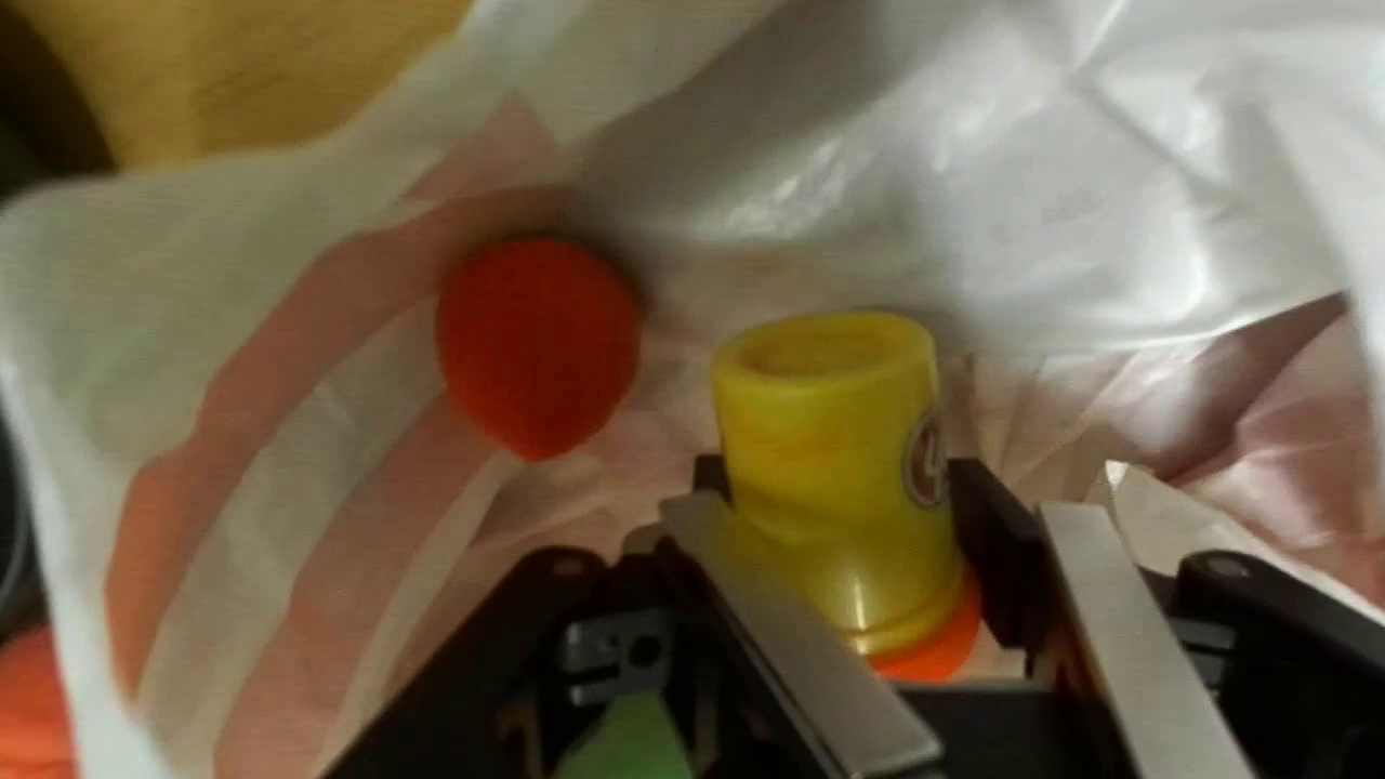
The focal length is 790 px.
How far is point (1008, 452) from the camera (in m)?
0.204
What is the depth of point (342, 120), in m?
0.171
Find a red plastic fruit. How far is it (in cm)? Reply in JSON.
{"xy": [539, 346], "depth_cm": 16.5}
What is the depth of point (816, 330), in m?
0.151
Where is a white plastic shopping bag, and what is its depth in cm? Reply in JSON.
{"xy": [1028, 196], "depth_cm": 16.6}
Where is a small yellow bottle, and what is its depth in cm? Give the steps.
Pixel: (828, 434)
Edge pixels: (719, 524), (948, 484)
Apparent span = sqrt((948 - 719)**2 + (524 - 484)**2) = 232 px
Real span ~ 4.0 cm
Distance from the camera = focal length * real span / apparent span = 790 * 4.0 / 232 = 13.6 cm
